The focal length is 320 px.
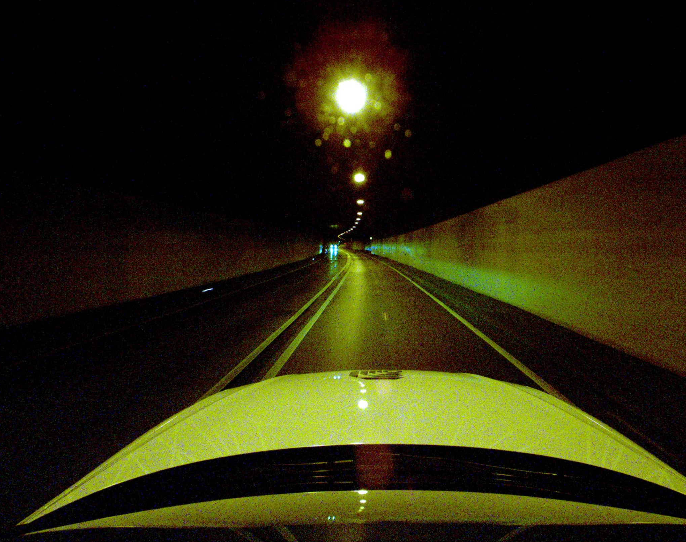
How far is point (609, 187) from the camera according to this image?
14.1 ft

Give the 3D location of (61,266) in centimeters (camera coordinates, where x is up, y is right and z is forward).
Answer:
(12, -552, 697)

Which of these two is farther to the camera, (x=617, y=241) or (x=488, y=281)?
(x=488, y=281)

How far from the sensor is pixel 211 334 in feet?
20.8

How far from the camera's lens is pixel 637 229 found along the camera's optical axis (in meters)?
3.82

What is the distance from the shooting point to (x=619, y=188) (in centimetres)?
410

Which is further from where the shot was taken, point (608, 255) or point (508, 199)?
point (508, 199)

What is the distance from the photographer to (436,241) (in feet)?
52.8

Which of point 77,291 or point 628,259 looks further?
point 77,291

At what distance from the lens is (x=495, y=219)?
853cm

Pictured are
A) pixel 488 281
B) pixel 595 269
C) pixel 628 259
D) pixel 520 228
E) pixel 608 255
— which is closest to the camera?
pixel 628 259

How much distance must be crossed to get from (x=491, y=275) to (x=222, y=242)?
1064 cm

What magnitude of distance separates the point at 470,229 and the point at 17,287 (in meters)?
11.1

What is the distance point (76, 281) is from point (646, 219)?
10003 millimetres

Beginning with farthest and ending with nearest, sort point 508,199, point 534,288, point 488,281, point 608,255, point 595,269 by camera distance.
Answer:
point 488,281 → point 508,199 → point 534,288 → point 595,269 → point 608,255

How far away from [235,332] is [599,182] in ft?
21.9

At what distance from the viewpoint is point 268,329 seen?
664cm

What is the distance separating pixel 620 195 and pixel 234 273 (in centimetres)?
1429

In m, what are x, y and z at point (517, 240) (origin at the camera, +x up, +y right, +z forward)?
(0.70, 4.11, 7.27)

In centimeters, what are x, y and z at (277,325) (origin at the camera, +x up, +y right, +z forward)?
(-108, -129, 687)

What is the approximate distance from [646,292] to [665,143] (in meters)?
1.76

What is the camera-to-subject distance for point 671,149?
3.28m

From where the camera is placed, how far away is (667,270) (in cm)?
344
